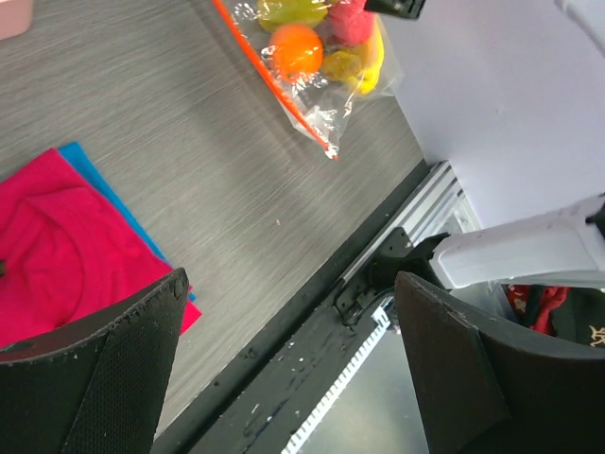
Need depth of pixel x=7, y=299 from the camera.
30.9 centimetres.
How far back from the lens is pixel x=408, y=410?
64.9 centimetres.
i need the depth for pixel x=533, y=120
61.9 centimetres.
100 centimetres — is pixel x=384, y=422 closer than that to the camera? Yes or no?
Yes.
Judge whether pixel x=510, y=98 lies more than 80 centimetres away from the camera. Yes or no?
No.
